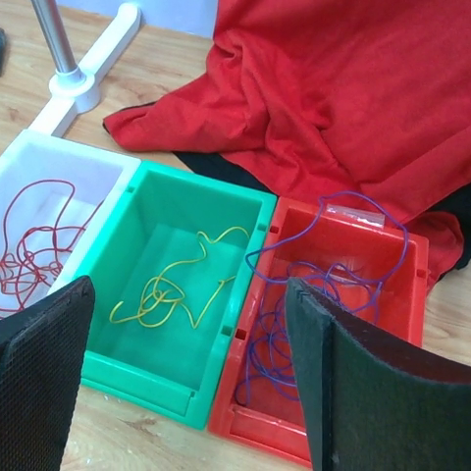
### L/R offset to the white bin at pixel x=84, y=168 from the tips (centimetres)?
10.5 cm left

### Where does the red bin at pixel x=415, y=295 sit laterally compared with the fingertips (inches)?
6.0 in right

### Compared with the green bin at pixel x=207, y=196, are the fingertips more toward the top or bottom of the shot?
bottom

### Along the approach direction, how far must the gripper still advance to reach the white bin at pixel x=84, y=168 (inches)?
~8.2 in

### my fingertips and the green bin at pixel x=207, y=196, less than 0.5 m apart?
yep

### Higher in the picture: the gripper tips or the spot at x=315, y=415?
the gripper tips

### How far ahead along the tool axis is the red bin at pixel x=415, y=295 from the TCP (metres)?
~0.076 m

